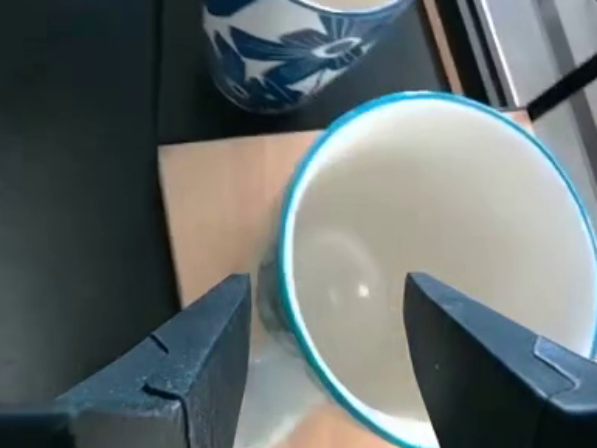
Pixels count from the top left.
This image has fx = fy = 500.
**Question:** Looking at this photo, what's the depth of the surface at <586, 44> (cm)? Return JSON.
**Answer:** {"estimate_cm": 160.5}

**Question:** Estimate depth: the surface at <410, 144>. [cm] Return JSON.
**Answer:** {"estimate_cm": 15.6}

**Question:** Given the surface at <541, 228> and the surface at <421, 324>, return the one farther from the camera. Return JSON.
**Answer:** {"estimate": "surface at <541, 228>"}

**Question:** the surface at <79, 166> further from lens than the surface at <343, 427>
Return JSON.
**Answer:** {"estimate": true}

